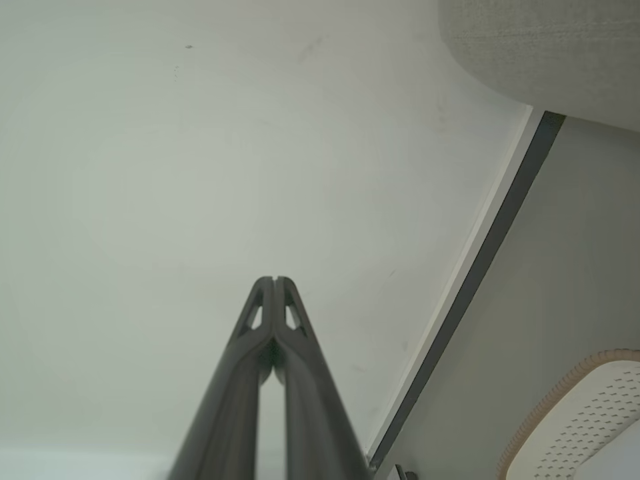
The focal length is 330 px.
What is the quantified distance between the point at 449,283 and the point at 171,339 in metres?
0.602

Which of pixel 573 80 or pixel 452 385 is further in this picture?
pixel 452 385

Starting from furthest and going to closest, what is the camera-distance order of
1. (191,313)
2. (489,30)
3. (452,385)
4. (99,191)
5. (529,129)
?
(452,385) → (191,313) → (529,129) → (99,191) → (489,30)

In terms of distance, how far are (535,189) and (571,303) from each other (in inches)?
8.18

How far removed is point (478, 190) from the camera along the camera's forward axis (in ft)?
2.033

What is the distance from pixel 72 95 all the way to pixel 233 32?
0.245m

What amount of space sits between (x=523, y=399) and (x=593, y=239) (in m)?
0.290

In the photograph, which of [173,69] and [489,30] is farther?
[173,69]

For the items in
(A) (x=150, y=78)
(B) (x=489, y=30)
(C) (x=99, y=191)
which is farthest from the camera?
(C) (x=99, y=191)

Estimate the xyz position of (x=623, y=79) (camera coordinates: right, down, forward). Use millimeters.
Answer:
(176, -93, 207)

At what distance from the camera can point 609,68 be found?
21.1cm

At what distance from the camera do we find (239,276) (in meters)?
0.617

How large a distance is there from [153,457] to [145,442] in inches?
3.19

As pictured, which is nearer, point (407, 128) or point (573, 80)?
point (573, 80)

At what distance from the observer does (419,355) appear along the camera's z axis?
2.598 ft

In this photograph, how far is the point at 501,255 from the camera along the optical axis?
0.679 metres

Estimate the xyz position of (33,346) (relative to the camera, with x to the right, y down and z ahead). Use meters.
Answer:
(-0.620, 0.228, 0.611)

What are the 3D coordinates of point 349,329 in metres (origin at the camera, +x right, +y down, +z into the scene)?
(0.063, 0.199, 0.727)

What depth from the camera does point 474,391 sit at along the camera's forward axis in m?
0.694

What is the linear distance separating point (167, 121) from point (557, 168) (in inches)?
24.68

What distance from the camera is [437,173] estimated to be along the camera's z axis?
59.0 centimetres

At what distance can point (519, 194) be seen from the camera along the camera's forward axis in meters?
0.632

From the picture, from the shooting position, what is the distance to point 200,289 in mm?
615
